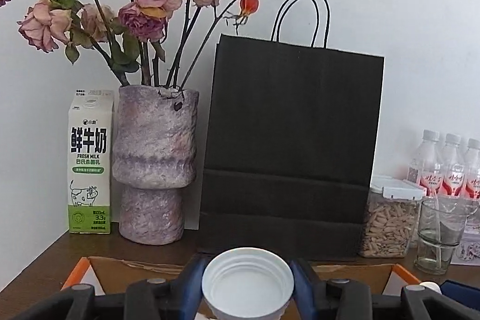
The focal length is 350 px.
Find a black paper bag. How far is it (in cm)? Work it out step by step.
Pixel: (294, 114)
Endpoints: (206, 142), (372, 159)
Apparent span = sqrt((372 - 206)^2 + (159 - 142)^2) = 167 px
True span: about 24.8 cm
Depth = focal length * true span / apparent span = 350 * 24.8 / 167 = 52.0 cm
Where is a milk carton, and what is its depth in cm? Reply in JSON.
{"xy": [91, 112], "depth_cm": 48.8}
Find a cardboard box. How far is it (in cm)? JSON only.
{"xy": [109, 275], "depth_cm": 30.6}
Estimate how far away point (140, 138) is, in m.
0.472
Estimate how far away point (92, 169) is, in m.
0.506
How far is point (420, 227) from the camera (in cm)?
53.1
